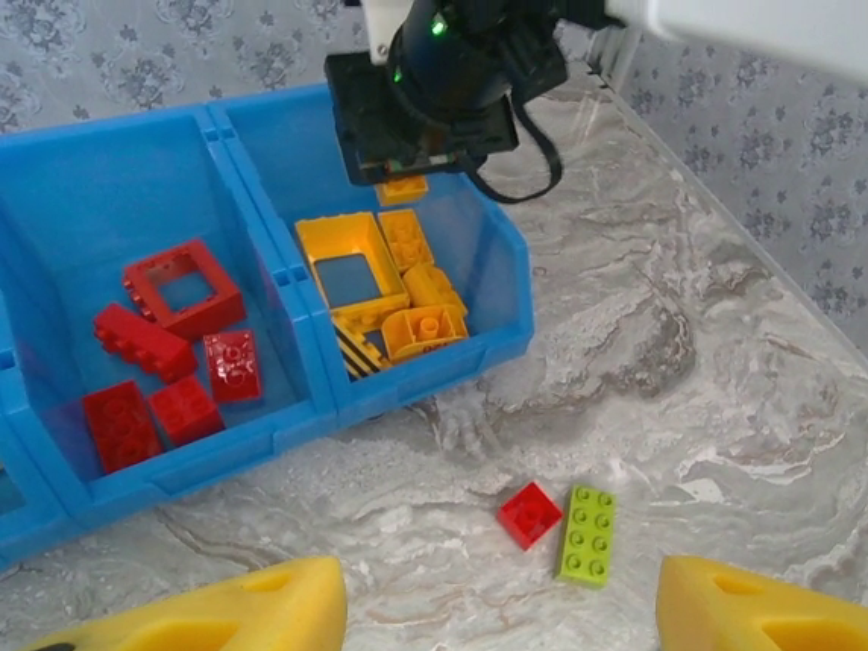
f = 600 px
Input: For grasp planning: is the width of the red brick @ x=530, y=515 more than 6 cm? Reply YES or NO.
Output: NO
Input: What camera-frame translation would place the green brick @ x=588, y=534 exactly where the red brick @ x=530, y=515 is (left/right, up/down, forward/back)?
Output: left: 3.9 cm, up: 1.3 cm and forward: 0.1 cm
